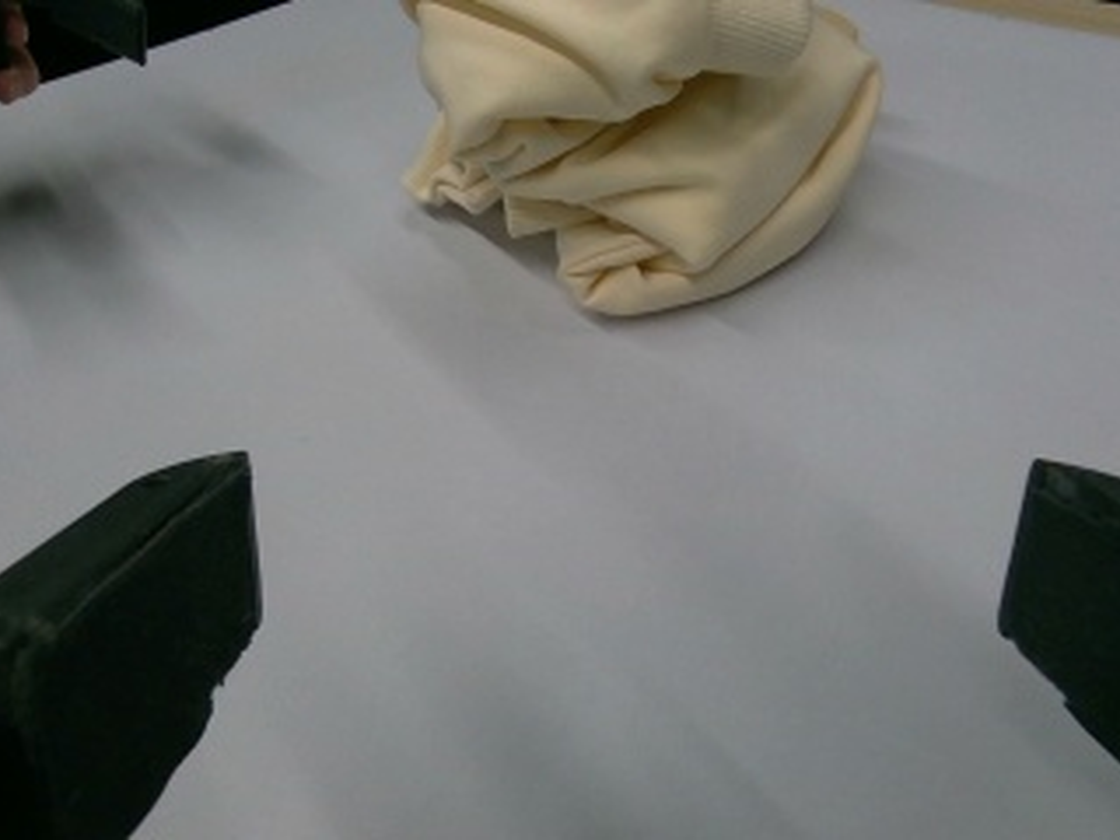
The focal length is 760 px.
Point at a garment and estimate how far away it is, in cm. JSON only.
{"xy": [670, 148], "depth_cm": 20.1}
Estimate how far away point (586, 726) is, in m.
0.147
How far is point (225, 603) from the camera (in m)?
0.076
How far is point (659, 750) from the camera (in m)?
0.142
